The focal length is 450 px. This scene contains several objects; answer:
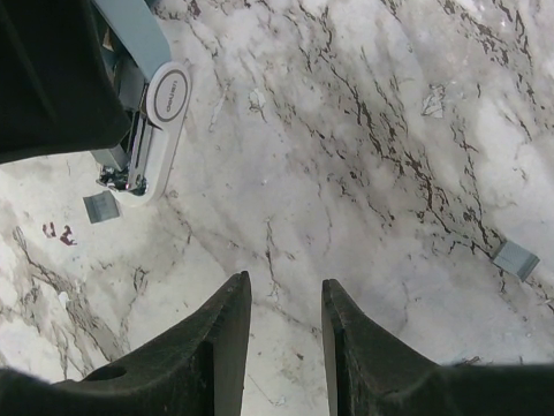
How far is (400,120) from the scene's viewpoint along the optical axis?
0.544 feet

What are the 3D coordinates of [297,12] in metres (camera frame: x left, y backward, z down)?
(-0.008, -0.175, -0.074)

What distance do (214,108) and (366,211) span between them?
0.076 metres

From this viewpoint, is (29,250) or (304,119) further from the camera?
(29,250)

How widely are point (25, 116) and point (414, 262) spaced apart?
0.452 feet

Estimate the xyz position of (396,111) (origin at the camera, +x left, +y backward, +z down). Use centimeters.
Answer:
(-4.4, -16.6, -3.6)

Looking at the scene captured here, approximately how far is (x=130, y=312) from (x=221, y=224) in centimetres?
7.0

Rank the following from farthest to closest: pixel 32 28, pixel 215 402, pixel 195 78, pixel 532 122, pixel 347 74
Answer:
pixel 195 78 > pixel 347 74 > pixel 532 122 > pixel 32 28 > pixel 215 402

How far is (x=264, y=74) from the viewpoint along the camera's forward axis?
0.599 ft

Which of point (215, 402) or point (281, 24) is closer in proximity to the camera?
point (215, 402)

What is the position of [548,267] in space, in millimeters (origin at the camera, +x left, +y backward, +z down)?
(-97, -154, 21)

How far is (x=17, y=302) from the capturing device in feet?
0.822

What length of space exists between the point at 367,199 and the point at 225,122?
68 mm

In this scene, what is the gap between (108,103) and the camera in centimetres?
16.0

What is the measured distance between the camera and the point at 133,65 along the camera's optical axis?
0.176 m

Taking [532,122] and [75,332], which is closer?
[532,122]

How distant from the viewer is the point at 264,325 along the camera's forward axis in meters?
0.197

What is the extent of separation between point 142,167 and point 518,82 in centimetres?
14.9

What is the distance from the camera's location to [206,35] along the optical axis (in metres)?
0.189

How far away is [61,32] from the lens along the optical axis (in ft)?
0.435

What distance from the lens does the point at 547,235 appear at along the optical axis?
0.500 feet

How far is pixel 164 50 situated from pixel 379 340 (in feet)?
0.455

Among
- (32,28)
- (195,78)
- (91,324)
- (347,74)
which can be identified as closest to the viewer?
(32,28)
